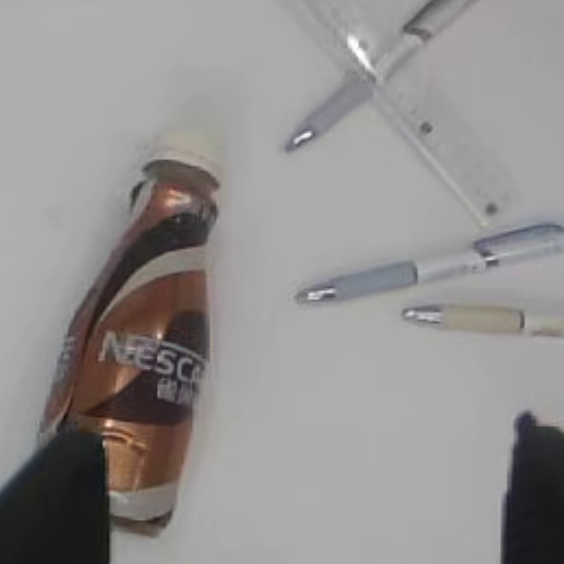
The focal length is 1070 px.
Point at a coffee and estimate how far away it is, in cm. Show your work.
Location: (147, 348)
Edges: (74, 313), (209, 344)
Span in the image = √((209 - 74)² + (344 - 313)²) = 139 px
True span ≈ 5.4 cm
Depth = focal length · true span / span in the image = 1070 · 5.4 / 139 = 41.6 cm
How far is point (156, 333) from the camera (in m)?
0.411
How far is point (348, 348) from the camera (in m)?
0.483
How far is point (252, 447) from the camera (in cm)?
46.2
